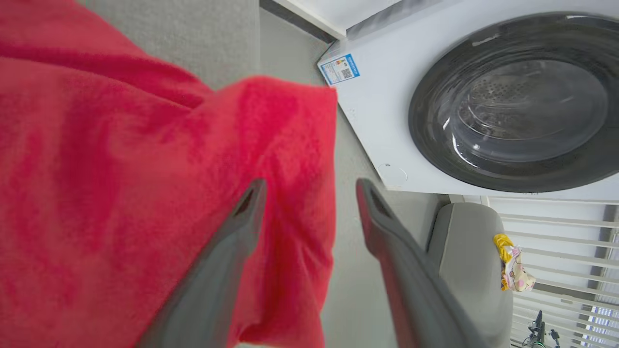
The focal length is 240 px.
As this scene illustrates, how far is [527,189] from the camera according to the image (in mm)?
518

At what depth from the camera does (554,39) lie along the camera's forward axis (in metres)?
0.35

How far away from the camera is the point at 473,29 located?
0.40 meters

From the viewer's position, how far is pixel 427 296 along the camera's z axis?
0.198 feet

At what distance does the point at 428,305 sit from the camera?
0.06m

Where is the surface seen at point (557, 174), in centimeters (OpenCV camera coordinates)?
(51.6, 0.7, 46.7)

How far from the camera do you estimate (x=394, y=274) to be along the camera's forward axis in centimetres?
6.9

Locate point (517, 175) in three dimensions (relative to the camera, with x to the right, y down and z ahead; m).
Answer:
(0.479, 0.010, 0.526)

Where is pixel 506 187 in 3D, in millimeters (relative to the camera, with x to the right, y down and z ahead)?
(470, 38, 549)

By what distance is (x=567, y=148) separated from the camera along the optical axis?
449 mm

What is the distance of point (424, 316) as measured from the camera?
0.06 metres

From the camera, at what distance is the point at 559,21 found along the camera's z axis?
0.34 metres
